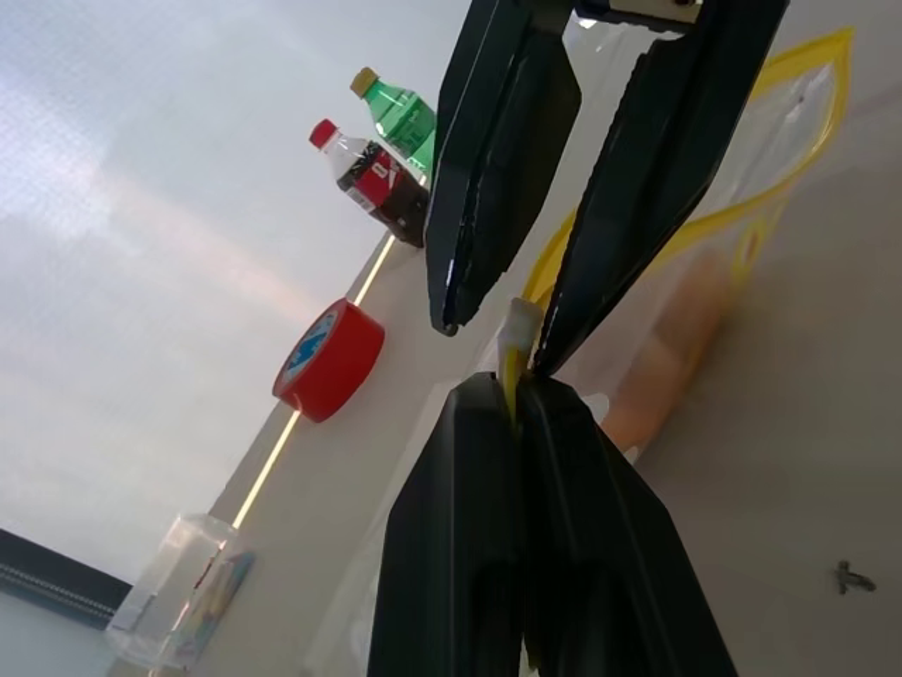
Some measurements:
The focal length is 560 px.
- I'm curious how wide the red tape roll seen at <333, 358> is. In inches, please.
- Somewhere near 4.0 in.
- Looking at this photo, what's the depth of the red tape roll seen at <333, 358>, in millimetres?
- Roughly 481 mm from the viewpoint.
